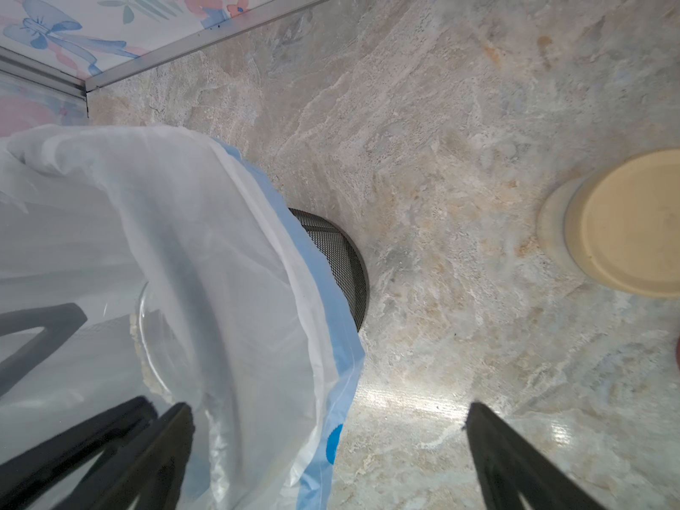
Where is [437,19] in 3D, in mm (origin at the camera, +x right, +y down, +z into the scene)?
(105, -237, 310)

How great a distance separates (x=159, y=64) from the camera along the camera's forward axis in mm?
473

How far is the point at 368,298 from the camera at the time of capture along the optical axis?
355mm

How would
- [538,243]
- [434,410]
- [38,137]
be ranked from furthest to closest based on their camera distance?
[434,410], [538,243], [38,137]

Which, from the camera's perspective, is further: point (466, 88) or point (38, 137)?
point (466, 88)

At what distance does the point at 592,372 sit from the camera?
0.281m

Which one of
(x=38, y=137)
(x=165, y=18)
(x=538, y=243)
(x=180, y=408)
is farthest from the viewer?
(x=165, y=18)

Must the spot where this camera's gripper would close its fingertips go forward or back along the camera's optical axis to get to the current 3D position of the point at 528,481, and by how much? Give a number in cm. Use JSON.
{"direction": "back", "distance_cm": 2.8}

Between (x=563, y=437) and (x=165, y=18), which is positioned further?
(x=165, y=18)

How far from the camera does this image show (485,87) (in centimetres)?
29.8

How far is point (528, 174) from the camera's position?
29.0 cm

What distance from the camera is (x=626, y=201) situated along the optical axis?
0.583 feet

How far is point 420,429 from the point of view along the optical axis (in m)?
0.347

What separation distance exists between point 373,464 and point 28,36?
81.1 centimetres

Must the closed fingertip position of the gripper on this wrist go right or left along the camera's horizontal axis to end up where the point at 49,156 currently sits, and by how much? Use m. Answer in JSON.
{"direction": "left", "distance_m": 0.130}

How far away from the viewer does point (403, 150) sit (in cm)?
33.3

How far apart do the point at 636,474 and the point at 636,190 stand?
0.879 ft

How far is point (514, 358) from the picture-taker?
0.305m

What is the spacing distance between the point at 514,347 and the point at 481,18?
319 millimetres

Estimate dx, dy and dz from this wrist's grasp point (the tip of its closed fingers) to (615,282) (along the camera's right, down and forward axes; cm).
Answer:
(17.3, -3.4, 8.7)

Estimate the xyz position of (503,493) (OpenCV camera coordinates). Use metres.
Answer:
(0.046, 0.062, 0.081)

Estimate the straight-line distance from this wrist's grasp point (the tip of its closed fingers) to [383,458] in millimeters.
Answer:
339

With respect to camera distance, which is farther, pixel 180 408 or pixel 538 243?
pixel 538 243

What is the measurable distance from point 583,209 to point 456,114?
17.1cm

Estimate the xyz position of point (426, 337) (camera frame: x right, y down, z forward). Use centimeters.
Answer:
(10.1, 9.0, 33.7)

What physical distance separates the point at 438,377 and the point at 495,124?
0.868 ft

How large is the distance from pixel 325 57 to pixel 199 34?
0.759ft
